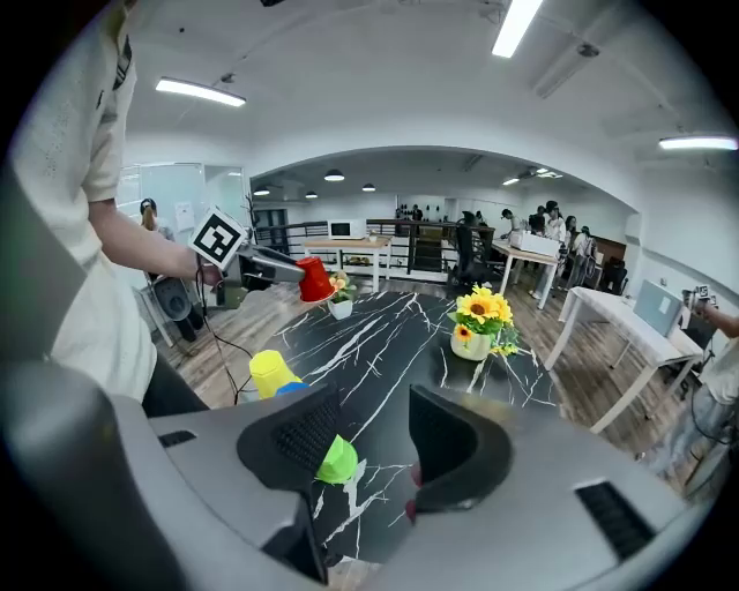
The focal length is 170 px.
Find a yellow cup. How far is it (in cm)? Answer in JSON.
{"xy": [270, 372], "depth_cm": 20.3}
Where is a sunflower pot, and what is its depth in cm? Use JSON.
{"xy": [473, 350], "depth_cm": 39.1}
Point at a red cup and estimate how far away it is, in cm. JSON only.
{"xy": [316, 287], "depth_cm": 32.8}
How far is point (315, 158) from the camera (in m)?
2.542
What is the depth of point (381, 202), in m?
4.479
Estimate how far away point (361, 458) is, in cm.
22.5
